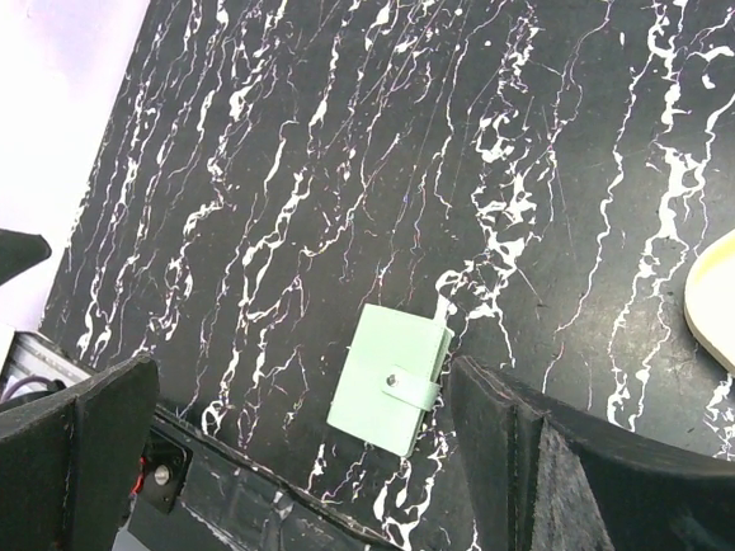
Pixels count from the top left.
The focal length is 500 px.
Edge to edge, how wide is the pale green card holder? 0.078 m
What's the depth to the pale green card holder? 0.383 m
